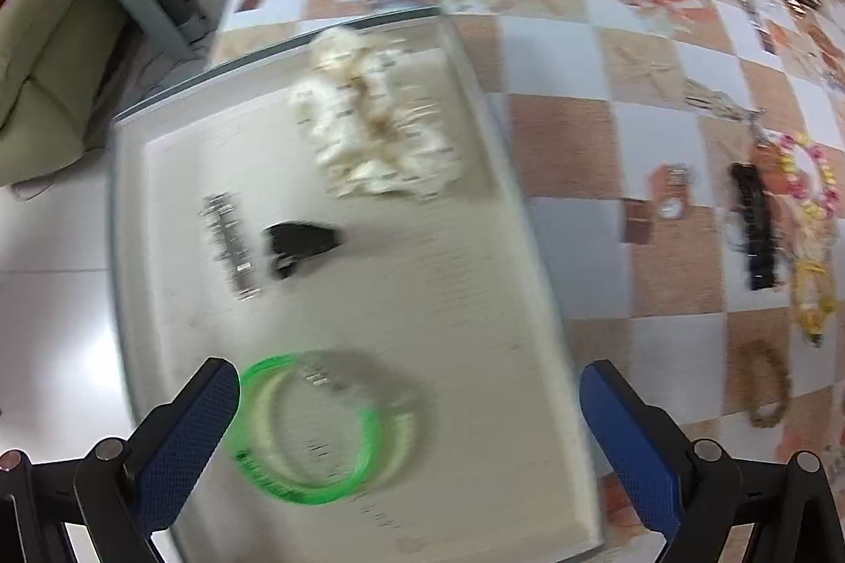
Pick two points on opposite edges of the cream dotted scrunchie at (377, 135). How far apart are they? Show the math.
Physical size ≈ 6.1 cm
Opposite edges: (311, 144), (427, 93)
Apparent size = sqrt((427 - 311)^2 + (144 - 93)^2) = 127 px
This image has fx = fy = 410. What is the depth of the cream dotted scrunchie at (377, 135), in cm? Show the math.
Distance from the camera = focal length * physical size / apparent size = 410 * 6.1 / 127 = 19.7 cm
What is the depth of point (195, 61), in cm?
93.1
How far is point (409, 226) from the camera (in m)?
0.207
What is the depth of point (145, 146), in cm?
23.0
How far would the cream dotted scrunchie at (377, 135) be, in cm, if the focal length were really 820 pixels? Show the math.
Distance from the camera = focal length * physical size / apparent size = 820 * 6.1 / 127 = 39.4 cm
